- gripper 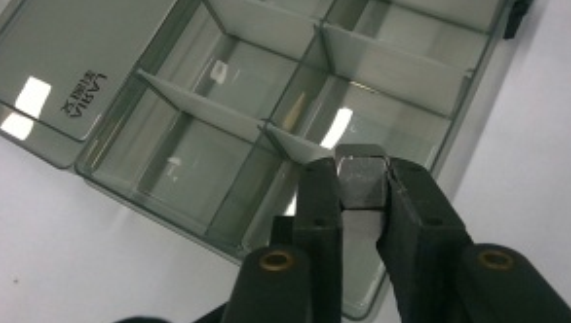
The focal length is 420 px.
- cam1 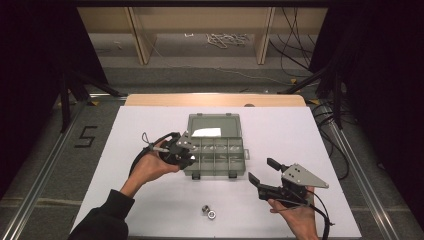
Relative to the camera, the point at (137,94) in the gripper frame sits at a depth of 189 mm.
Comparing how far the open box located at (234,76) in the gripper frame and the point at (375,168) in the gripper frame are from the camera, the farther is the open box located at (234,76) in the gripper frame.
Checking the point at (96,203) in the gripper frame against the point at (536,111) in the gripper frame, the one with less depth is the point at (536,111) in the gripper frame.
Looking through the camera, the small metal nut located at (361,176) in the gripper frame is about 90 mm away.
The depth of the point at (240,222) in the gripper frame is 183 mm.
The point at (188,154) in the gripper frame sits 213 mm from the camera.
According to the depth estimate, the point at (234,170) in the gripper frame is 205 mm from the camera.
